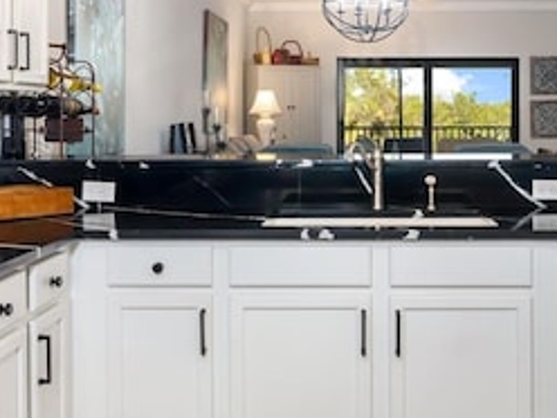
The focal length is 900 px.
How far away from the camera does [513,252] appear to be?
274 centimetres

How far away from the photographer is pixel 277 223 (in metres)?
3.01

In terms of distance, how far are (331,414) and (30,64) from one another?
1.46 metres

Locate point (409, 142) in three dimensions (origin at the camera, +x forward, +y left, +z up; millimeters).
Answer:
(10494, -1552, 783)

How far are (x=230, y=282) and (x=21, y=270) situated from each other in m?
0.66

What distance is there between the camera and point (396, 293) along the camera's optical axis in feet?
9.11

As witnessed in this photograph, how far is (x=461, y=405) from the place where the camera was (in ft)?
9.22

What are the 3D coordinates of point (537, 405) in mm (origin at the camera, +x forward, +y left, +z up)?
(2796, -805, -605)

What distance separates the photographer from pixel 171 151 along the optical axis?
5.63 meters

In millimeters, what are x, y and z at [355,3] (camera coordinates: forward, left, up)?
(5867, -515, 1364)

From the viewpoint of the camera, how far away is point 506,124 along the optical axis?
10724 millimetres

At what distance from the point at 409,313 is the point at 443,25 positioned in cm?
843

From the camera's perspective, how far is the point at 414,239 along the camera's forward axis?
2.74m

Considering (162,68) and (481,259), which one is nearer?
(481,259)

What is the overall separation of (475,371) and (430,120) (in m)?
8.27

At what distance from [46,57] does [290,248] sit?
1.06 metres

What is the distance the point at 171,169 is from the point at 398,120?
25.7 ft

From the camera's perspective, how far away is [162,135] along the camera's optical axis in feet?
17.9

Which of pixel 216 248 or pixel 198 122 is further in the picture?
pixel 198 122

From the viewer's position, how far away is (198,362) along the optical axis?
285 cm

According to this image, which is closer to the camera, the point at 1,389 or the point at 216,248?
the point at 1,389

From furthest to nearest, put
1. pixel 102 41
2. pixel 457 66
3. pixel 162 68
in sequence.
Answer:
pixel 457 66, pixel 162 68, pixel 102 41

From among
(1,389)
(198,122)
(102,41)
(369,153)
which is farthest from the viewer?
(198,122)
